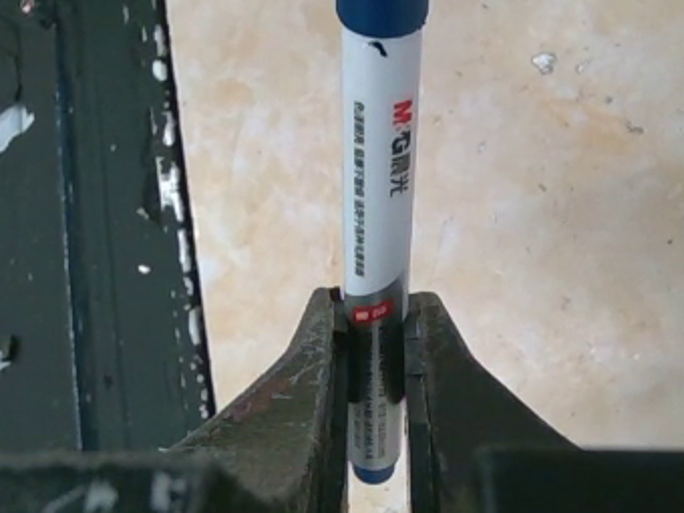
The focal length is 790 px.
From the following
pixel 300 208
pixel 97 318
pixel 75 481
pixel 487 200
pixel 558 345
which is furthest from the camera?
pixel 97 318

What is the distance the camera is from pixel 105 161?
37.8cm

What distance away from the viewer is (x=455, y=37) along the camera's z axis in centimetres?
30.4

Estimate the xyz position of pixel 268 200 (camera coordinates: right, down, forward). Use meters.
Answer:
(-0.030, -0.024, 0.332)

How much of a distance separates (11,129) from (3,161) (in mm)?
17

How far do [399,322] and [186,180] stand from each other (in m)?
0.248

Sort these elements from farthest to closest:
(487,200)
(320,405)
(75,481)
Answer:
(487,200) → (320,405) → (75,481)

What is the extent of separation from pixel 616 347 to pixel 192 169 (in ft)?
0.649

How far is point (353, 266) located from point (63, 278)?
283mm

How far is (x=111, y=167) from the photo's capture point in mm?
375

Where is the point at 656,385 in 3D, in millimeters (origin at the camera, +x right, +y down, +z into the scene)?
(100, 41, 246)

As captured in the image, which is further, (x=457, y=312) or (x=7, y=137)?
(x=7, y=137)

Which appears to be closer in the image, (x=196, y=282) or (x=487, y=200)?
(x=487, y=200)

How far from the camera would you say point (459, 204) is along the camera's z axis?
11.44 inches

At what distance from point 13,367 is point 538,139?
0.257 meters

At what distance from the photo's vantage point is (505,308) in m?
0.275

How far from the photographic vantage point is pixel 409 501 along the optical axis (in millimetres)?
42

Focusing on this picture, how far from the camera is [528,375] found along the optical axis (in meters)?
0.267

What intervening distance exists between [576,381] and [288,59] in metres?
0.182

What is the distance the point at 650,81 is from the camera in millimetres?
263

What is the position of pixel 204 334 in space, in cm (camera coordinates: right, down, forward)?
(-5.6, 3.2, 33.6)

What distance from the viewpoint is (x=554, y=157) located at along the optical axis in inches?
10.87

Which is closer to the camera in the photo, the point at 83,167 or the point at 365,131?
the point at 365,131
